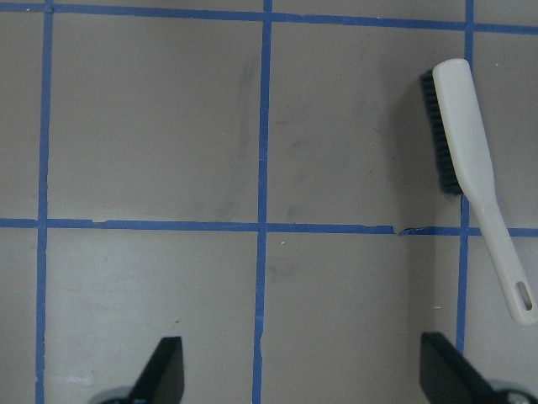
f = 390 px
### my fingertips and the brush handle at (518, 296), less than 50 centimetres apart?
A) Yes
B) No
A) Yes

